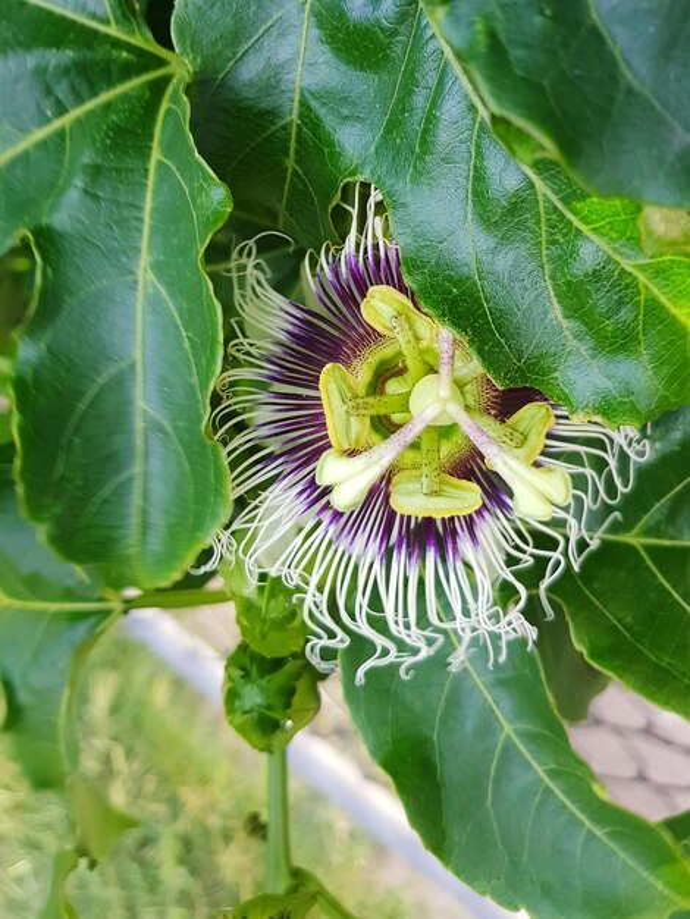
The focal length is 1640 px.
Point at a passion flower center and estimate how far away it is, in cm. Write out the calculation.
Position in the image: (422, 423)
Opposite edges: (328, 364), (565, 502)
Apparent span = sqrt((565 - 328)^2 + (502 - 364)^2) = 274 px
Actual span ≈ 3.9 cm
Distance from the camera = focal length * actual span / apparent span = 1640 * 3.9 / 274 = 23.3 cm
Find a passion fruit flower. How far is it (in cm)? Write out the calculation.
Position in the image: (400, 461)
Opposite edges: (237, 254), (532, 637)
Apparent span = sqrt((532 - 237)^2 + (637 - 254)^2) = 483 px
Actual span ≈ 7.1 cm
Distance from the camera = focal length * actual span / apparent span = 1640 * 7.1 / 483 = 24.1 cm
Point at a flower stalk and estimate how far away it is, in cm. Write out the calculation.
Position in the image: (278, 825)
Opposite edges: (278, 893), (279, 747)
Apparent span = sqrt((279 - 278)^2 + (893 - 747)^2) = 146 px
Actual span ≈ 2.5 cm
Distance from the camera = focal length * actual span / apparent span = 1640 * 2.5 / 146 = 28.1 cm
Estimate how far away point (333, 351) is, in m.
0.243
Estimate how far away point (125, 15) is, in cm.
20.7
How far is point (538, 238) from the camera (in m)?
0.197
